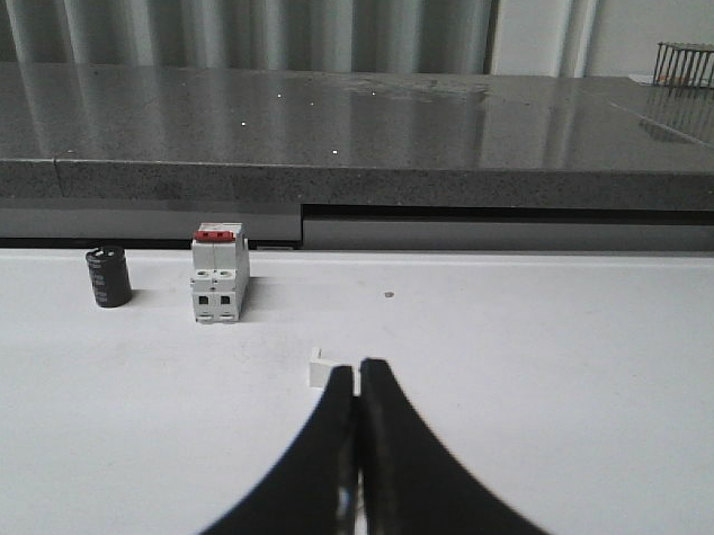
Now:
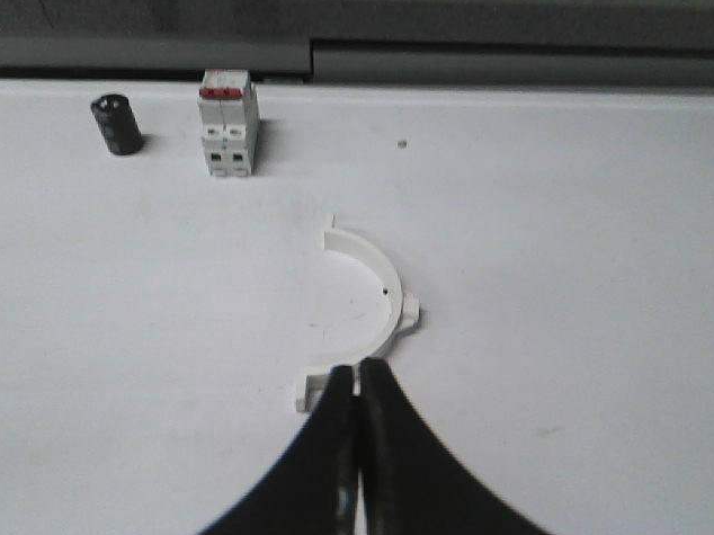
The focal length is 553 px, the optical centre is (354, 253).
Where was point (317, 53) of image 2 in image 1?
[306, 222]
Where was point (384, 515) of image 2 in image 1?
on the gripper
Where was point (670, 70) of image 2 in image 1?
[636, 233]
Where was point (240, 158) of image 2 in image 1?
[228, 300]
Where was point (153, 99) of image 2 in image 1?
[148, 262]
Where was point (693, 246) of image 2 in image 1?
[698, 379]
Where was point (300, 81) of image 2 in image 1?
[290, 249]
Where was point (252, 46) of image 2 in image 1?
[247, 216]
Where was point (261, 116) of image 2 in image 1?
[252, 273]
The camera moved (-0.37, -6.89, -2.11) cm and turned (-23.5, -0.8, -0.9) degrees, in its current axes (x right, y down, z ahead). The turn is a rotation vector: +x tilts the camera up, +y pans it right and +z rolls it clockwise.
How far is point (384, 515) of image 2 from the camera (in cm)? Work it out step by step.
Same point in image 1: it moves with the camera, so can't triangulate
Depth ≈ 6.7 cm
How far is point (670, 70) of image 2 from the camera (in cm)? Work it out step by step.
Same point in image 1: (636, 233)
Lens distortion: small
Without the rotation = (636, 233) rotated by (23.5, 0.8, 0.9) degrees = (679, -7)
Shift in y = -7 - 70 = -77 px
Pixels from centre = -7 - 253 = -260 px
Depth = (focal length · move down - pixels from centre · move ahead) / shift = (553 · (-6.89) - (-260) · (-2.11)) / (-77) = (-3810.17 - 548.6) / (-77) = -4358.77 / (-77) = 56.6 cm
